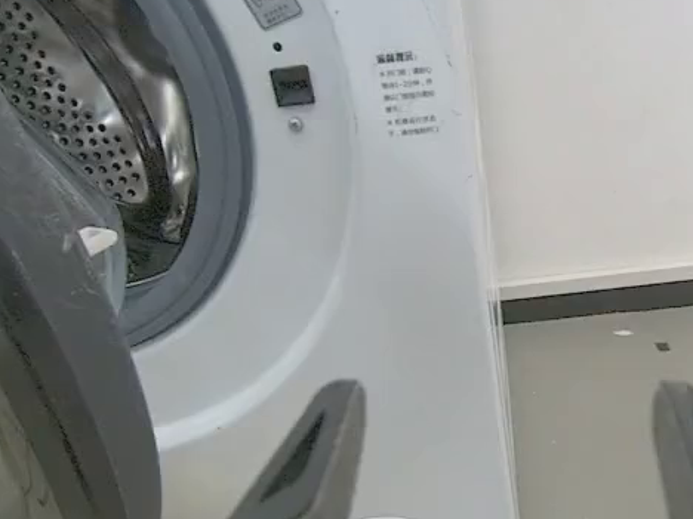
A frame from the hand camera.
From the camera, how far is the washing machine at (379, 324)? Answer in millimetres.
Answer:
489 mm
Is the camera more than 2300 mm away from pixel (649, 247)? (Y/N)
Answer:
N
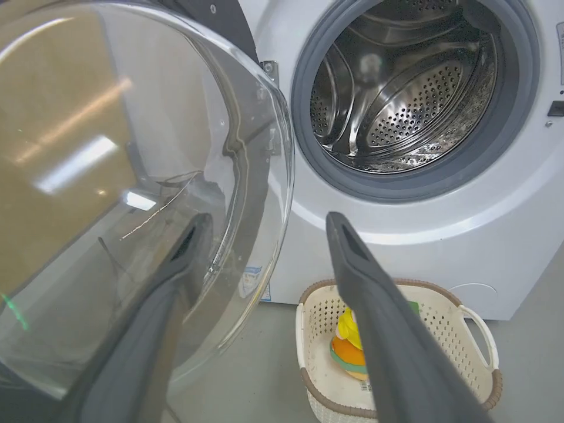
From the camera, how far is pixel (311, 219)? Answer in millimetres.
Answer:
529 mm
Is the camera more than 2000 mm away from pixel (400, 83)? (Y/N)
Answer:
N
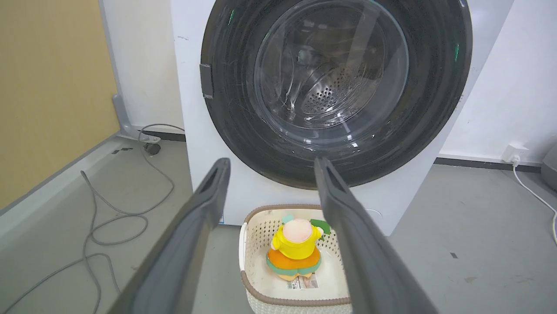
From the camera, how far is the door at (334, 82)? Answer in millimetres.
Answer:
471 mm
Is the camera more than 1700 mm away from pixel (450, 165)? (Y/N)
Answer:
N
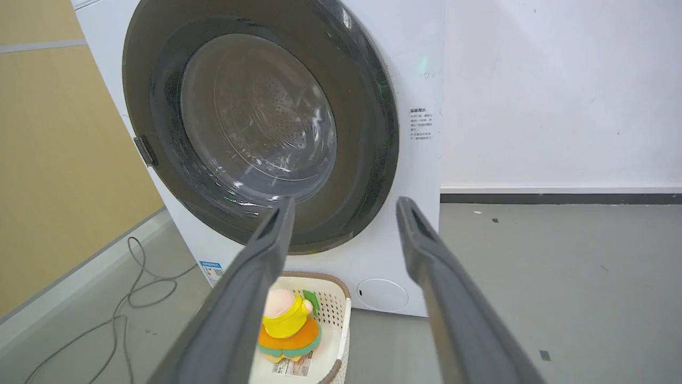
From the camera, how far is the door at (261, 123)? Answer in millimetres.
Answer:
485 mm
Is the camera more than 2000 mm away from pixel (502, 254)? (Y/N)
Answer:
N
